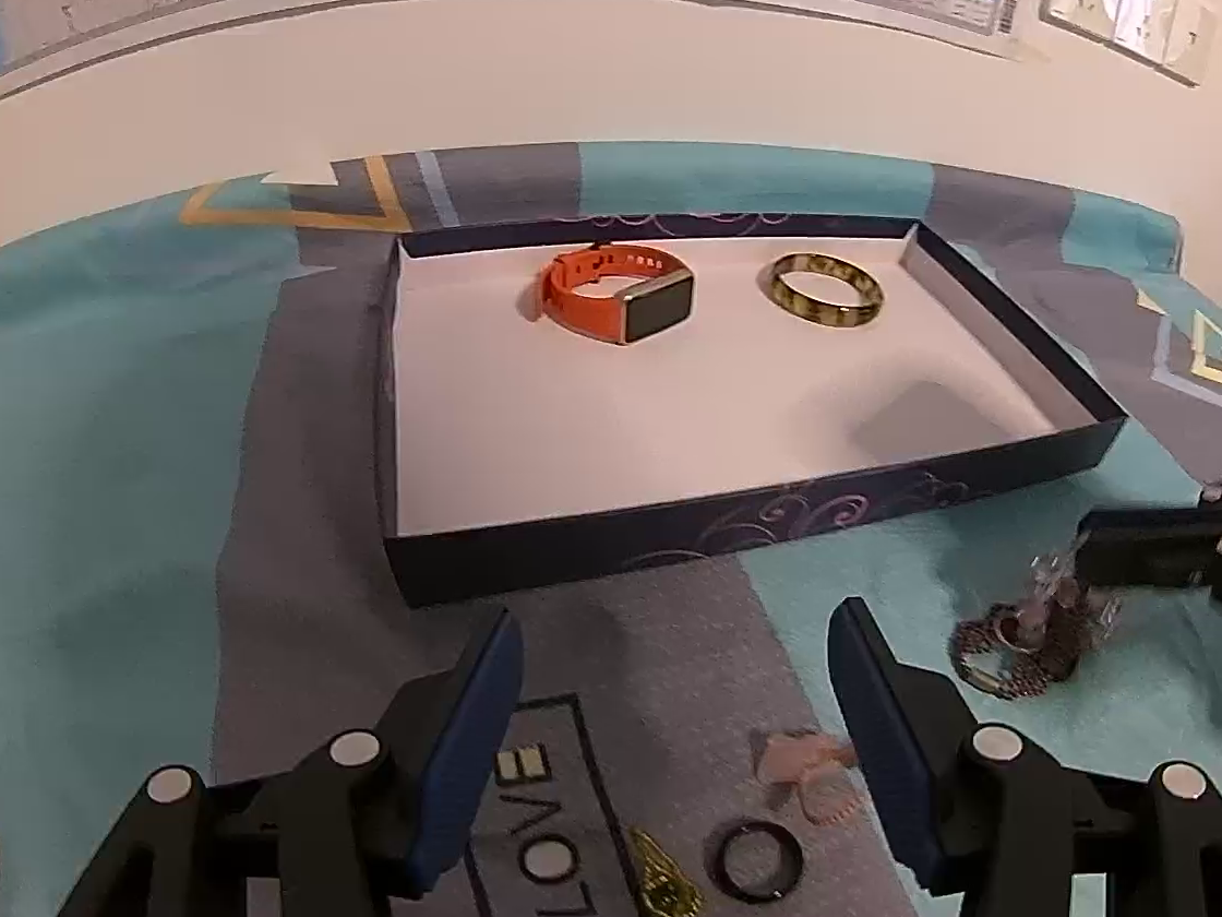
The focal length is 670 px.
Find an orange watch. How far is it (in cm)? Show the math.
Location: (653, 304)
Opposite edges: (541, 291), (691, 296)
Apparent span = √((691 - 541)² + (296 - 291)²) = 150 px
True span ≈ 6.6 cm
Distance from the camera = focal length × true span / apparent span = 670 × 6.6 / 150 = 29.5 cm
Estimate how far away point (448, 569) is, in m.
0.176
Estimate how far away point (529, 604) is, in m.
0.190
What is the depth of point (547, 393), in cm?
25.7
